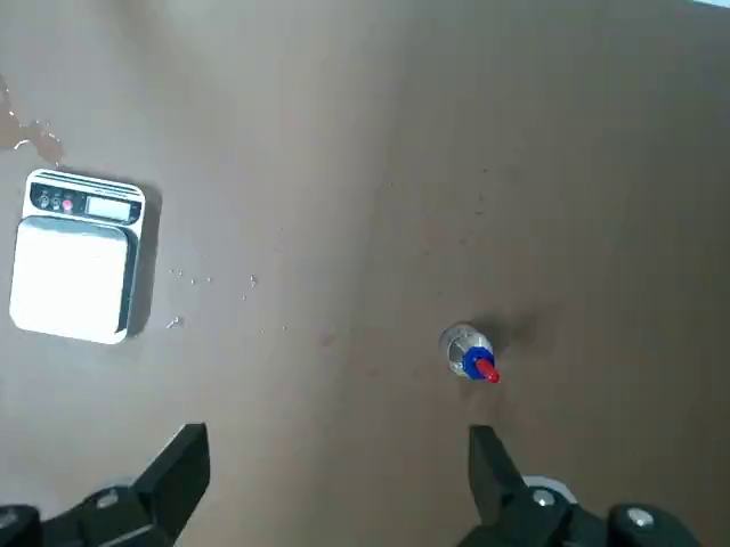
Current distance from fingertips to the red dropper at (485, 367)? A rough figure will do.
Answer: Approx. 0.36 meters
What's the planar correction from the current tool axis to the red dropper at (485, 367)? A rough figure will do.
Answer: Right 0.14 meters / down 0.08 meters
